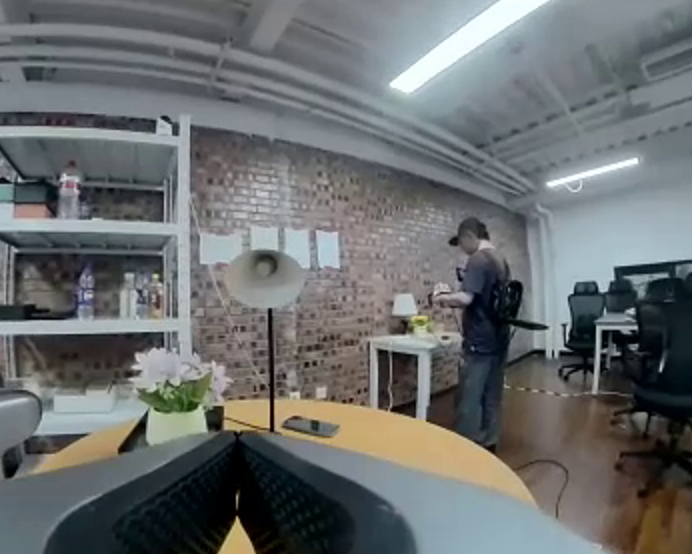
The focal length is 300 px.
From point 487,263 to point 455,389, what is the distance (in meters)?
1.982

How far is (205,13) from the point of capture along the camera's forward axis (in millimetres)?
1442

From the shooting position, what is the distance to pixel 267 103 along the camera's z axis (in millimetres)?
2178

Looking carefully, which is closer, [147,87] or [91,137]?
[91,137]

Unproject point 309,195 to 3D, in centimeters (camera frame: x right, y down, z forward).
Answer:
(-26.9, -64.2, 233.2)

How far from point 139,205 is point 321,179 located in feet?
4.703

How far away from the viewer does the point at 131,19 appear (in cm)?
125.4

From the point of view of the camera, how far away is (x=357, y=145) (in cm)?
273.6

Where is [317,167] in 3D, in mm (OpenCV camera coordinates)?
(-205, -898, 2417)

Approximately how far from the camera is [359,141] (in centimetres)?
276.0

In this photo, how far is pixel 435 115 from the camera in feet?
8.605

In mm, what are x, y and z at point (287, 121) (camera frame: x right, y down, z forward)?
(-414, -1269, 2278)

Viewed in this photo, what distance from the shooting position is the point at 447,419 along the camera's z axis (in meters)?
2.651

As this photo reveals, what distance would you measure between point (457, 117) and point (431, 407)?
9.574 ft

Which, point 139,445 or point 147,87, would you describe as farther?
point 147,87

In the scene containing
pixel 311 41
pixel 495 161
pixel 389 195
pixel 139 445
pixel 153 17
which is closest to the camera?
pixel 139 445

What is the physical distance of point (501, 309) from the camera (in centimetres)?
190.9

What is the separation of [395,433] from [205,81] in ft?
6.924

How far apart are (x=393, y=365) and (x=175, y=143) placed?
2.447m

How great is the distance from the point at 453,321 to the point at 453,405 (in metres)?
0.892

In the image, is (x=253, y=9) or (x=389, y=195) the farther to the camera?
(x=389, y=195)

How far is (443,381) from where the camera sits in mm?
3265

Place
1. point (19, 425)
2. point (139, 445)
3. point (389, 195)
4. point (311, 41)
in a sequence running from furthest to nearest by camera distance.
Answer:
point (389, 195) > point (311, 41) > point (139, 445) > point (19, 425)
